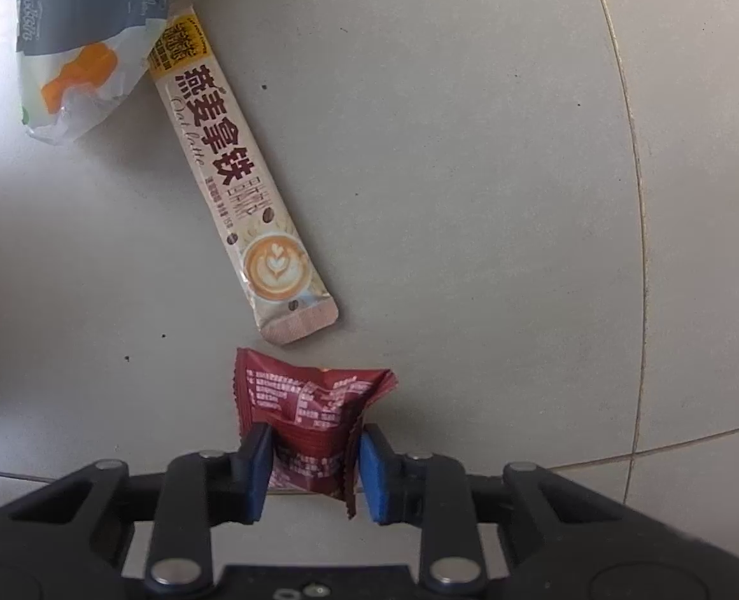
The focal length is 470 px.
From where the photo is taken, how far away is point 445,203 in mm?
189

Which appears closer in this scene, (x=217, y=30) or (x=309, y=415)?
(x=309, y=415)

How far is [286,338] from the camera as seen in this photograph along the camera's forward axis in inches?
7.31

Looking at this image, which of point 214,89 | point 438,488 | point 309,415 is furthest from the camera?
point 214,89

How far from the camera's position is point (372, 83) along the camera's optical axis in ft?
0.601

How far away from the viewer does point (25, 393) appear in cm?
18.3

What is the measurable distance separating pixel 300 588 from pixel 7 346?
0.209 meters

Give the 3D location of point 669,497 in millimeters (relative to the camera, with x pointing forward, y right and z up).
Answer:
(211, 172, -106)

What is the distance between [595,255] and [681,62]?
129 millimetres

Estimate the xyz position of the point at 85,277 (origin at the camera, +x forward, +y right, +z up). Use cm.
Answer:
(18.0, -12.2, 1.1)

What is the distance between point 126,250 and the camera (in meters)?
0.181

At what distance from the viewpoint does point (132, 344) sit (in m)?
0.185

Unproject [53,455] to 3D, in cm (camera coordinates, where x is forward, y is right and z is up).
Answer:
(18.6, -15.3, -7.5)

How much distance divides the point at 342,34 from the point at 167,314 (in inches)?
5.52

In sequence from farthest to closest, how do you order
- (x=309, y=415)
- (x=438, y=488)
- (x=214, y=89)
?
1. (x=214, y=89)
2. (x=309, y=415)
3. (x=438, y=488)

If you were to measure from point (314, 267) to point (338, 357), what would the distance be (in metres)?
0.038

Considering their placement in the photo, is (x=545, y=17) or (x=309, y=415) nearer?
(x=309, y=415)

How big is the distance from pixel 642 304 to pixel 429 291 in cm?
10.6

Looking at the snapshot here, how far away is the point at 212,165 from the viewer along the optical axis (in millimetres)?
174

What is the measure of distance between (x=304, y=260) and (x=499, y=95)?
11.0 centimetres

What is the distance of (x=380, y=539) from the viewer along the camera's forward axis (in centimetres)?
20.1

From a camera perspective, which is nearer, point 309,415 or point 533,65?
point 309,415

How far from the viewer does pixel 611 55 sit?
18.8 centimetres
